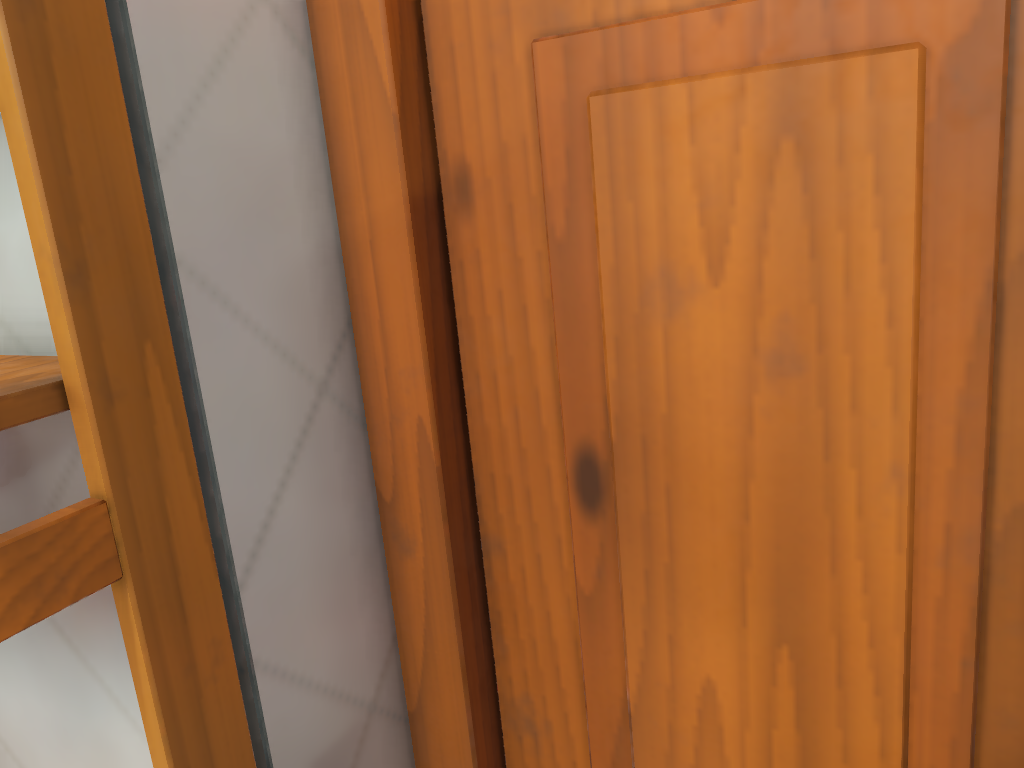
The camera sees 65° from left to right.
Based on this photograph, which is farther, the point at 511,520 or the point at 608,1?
the point at 511,520

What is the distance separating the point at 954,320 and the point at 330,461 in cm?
44.4

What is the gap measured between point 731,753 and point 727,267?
375 mm

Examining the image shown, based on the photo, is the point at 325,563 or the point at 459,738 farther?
the point at 459,738

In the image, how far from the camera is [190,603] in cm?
51.7

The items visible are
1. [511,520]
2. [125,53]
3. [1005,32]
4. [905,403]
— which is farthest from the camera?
[511,520]

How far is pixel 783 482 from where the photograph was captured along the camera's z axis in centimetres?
54.9

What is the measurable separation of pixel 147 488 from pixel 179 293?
0.12m

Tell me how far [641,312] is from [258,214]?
0.899 ft

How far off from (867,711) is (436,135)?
1.714ft

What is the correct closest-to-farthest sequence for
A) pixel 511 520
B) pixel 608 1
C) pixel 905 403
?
pixel 905 403
pixel 608 1
pixel 511 520

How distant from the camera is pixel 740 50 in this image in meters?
0.50

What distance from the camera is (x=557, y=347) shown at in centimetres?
60.7

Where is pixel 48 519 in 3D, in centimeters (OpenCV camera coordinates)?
(-25.4, 7.4, 44.1)

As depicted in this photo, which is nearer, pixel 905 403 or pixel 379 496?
pixel 905 403

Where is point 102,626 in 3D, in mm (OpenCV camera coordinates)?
(-322, 191, 633)

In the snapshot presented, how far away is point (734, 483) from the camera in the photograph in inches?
22.26

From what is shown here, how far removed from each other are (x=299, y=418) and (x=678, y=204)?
311 millimetres

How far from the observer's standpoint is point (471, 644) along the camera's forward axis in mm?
698

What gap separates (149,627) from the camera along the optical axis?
0.49 m

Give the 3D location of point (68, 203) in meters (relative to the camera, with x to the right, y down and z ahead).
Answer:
(-0.241, -0.098, 0.437)

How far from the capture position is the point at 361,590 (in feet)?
2.19

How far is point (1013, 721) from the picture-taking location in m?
0.53
